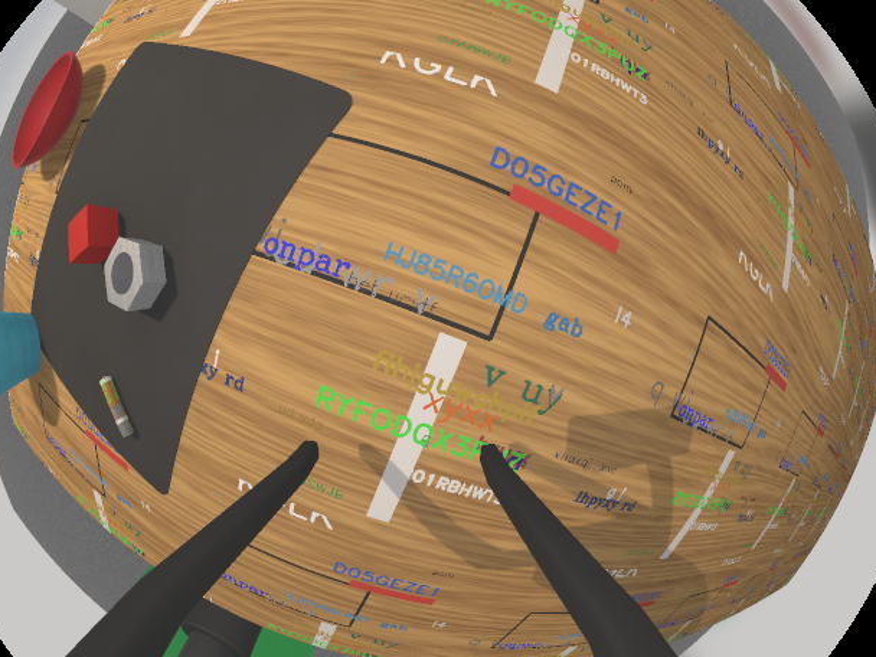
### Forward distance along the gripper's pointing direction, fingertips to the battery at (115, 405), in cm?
2.0 cm

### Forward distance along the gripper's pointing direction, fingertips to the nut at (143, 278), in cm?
1.0 cm

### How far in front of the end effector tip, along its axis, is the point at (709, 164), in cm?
3.5 cm

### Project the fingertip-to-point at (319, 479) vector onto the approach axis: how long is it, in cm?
2.9 cm

